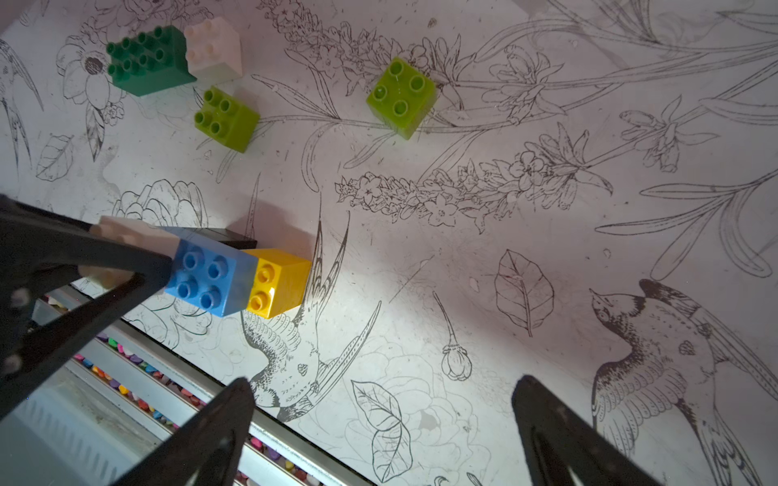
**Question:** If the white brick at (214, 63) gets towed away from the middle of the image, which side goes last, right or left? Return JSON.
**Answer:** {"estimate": "right"}

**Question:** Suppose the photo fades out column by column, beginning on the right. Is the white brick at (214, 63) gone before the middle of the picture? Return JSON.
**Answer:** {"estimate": "no"}

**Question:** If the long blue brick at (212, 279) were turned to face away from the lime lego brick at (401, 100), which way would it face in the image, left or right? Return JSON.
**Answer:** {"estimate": "left"}

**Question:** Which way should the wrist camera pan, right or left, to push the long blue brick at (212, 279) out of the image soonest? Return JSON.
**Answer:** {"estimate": "right"}

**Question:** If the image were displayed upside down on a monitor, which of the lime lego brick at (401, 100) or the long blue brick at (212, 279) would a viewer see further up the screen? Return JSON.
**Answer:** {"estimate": "the long blue brick"}

